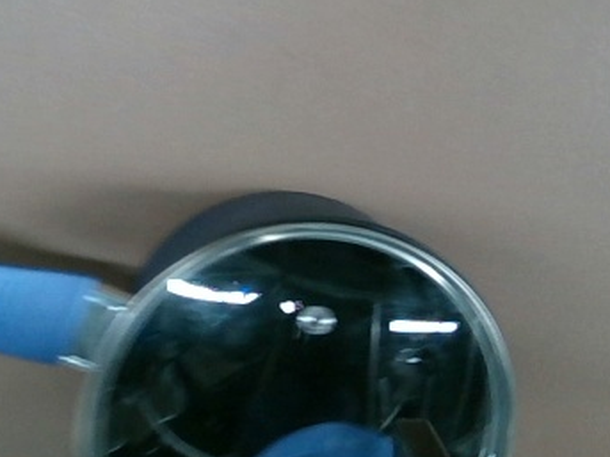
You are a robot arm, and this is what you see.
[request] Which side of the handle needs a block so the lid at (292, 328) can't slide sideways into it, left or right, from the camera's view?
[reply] Right
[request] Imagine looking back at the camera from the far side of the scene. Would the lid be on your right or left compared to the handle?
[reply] Left
